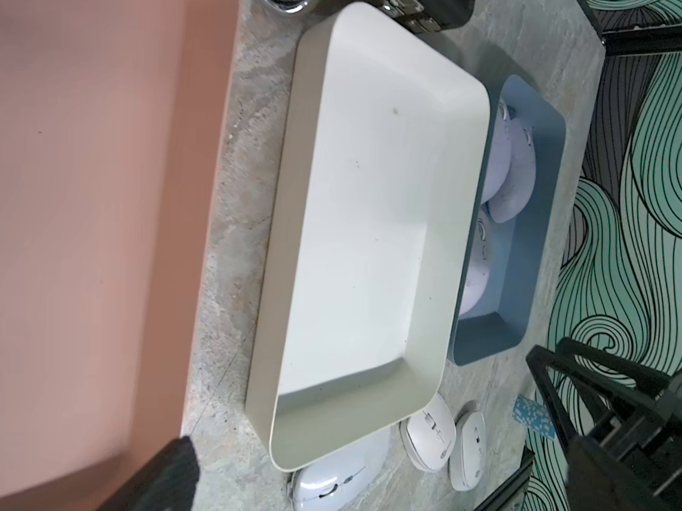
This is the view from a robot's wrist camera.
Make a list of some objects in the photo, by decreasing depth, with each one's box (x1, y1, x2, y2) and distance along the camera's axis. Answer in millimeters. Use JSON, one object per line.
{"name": "blue tray", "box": [448, 76, 566, 365], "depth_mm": 514}
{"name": "white computer mouse", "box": [449, 411, 487, 491], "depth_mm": 495}
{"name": "white computer mouse", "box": [487, 117, 536, 223], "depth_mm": 437}
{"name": "white computer mouse", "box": [399, 393, 456, 472], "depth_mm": 408}
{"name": "white computer mouse", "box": [481, 100, 512, 203], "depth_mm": 391}
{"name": "white computer mouse", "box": [458, 208, 494, 316], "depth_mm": 390}
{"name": "white tray", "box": [245, 3, 490, 471], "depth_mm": 314}

